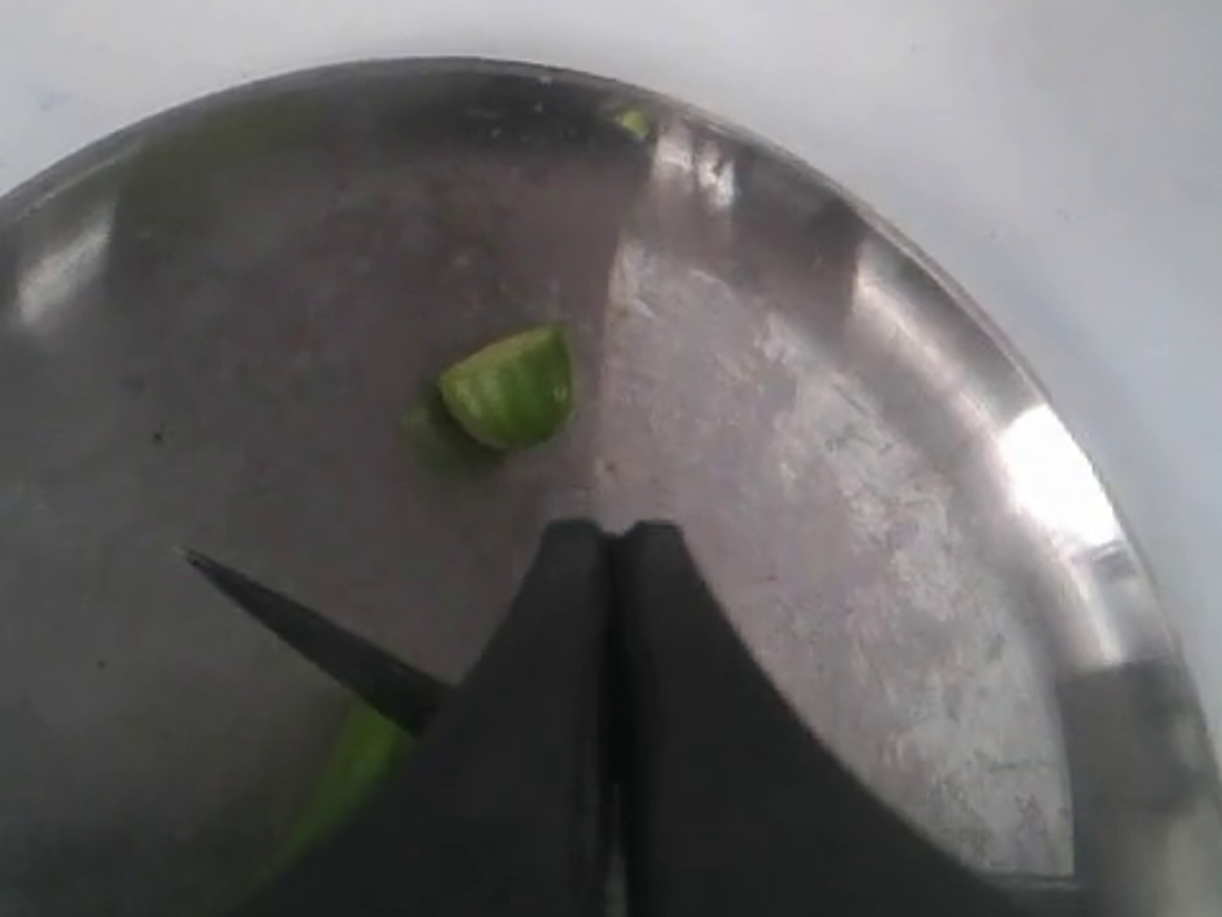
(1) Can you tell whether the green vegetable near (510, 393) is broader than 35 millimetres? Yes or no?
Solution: no
